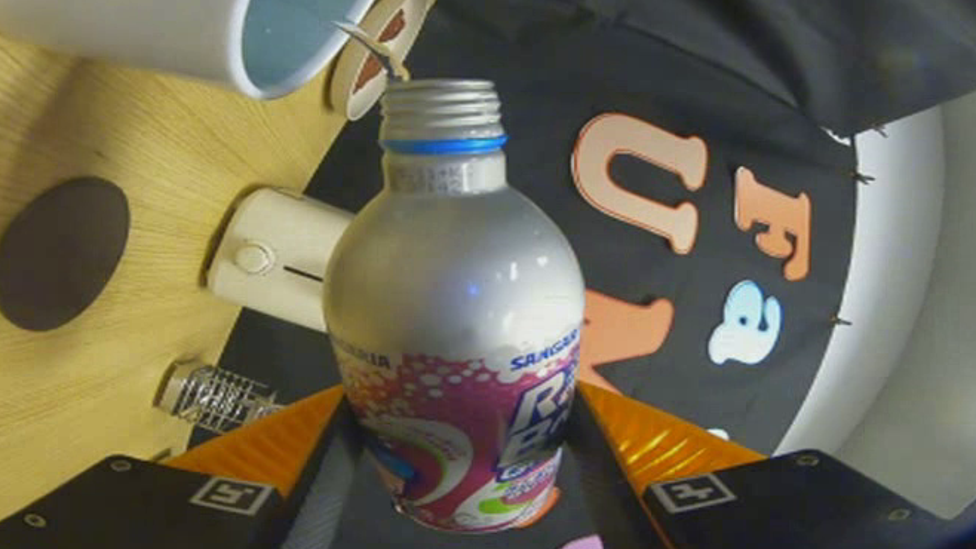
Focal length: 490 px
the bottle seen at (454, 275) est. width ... 60 mm
